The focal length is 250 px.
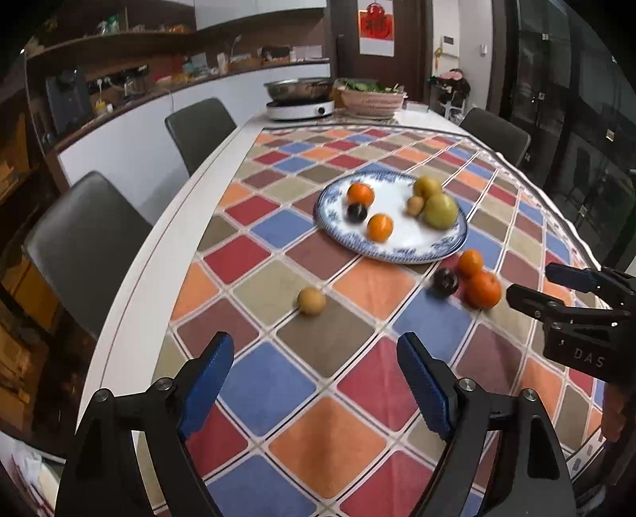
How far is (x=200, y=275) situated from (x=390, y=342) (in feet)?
0.745

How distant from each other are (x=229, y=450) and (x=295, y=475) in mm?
56

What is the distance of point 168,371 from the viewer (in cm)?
19.4

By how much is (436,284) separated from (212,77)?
2.069m

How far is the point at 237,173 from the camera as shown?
462mm

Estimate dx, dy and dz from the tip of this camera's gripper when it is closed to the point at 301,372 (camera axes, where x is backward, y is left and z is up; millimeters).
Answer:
(-65, 12, -52)

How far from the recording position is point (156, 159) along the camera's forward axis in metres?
0.905

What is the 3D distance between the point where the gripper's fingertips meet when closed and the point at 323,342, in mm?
89

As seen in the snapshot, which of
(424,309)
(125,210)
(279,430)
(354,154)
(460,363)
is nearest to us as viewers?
(279,430)

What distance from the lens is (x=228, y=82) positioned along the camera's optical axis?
1.417 metres

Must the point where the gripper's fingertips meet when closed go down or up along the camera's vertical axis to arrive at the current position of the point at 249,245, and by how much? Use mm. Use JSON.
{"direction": "up", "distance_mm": 67}

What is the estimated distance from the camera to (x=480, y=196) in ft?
1.222

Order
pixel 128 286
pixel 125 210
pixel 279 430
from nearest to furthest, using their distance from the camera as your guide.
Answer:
1. pixel 279 430
2. pixel 128 286
3. pixel 125 210

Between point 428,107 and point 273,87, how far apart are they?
0.715 metres

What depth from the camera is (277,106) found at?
0.695 metres

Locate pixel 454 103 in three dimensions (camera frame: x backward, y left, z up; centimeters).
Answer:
(-151.0, -121.4, 145.8)

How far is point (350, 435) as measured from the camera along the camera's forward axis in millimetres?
157

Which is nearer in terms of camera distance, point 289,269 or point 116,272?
point 289,269

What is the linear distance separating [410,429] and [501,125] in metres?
0.988

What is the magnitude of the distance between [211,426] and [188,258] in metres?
0.217

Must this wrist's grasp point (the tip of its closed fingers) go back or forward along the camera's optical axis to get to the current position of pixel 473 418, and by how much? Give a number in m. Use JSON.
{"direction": "back", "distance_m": 0.078}

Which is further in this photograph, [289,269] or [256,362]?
[289,269]

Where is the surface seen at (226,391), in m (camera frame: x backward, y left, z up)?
(-0.184, 0.077, -0.105)

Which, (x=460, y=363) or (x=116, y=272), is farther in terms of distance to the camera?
(x=116, y=272)

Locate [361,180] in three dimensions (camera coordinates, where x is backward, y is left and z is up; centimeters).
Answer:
(-38.5, -7.8, 15.1)

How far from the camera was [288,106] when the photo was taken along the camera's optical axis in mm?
676

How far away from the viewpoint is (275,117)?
72.1 centimetres
